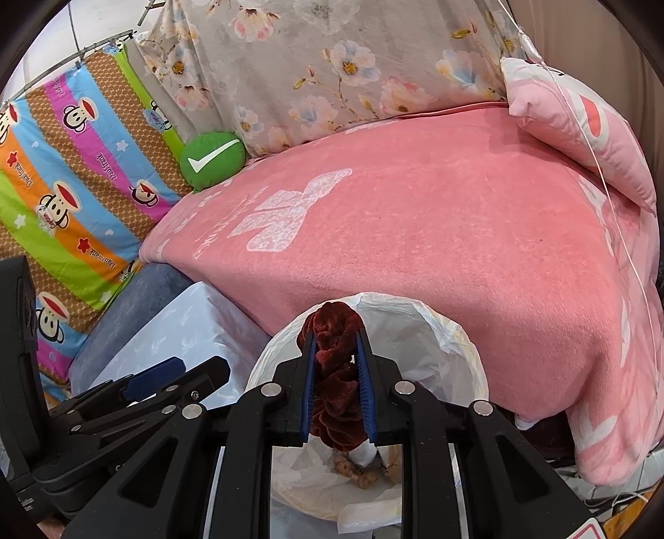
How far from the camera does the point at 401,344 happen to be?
1.082 feet

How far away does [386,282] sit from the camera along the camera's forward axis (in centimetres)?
28.1

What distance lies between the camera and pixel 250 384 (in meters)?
0.267

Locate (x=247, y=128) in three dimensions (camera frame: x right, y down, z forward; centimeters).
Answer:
(-39.3, -68.1, 97.5)

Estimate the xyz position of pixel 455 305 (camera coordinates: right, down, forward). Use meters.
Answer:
(0.121, 0.026, 0.236)

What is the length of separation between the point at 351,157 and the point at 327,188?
147mm

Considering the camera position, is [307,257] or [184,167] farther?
[184,167]

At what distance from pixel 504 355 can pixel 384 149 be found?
0.502 meters

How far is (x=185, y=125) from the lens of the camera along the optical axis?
0.994 metres

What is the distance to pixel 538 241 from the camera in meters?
0.218

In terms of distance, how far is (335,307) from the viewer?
0.122 metres

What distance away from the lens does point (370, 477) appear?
0.283 meters

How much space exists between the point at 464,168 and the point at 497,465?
0.435m

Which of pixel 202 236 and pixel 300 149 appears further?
pixel 300 149

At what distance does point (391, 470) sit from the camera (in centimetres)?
28.5

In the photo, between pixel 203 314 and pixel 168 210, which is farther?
pixel 168 210

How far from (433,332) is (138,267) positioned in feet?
4.156

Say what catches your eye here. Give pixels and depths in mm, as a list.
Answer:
- dark red velvet scrunchie [336, 373]: 105 mm
